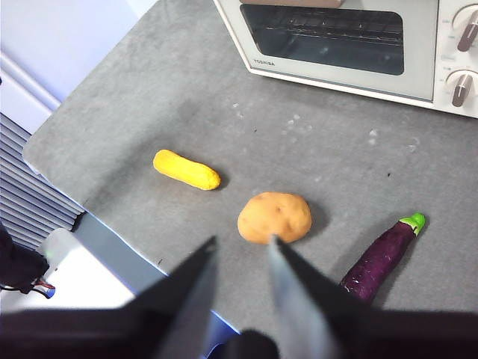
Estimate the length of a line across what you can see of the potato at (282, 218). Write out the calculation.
Physical size ≈ 8.7 cm
Edges: (238, 218), (311, 218)
Size in the image = 311 − 238 = 73 px
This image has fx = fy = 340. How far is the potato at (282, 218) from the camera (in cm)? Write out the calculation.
Distance = focal length × physical size / size in the image = 340 × 8.7 / 73 = 40.5 cm
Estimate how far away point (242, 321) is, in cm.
39.5
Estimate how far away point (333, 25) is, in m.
0.395
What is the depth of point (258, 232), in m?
0.394
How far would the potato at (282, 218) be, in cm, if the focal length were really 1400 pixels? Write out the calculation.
Distance = focal length × physical size / size in the image = 1400 × 8.7 / 73 = 166.8 cm
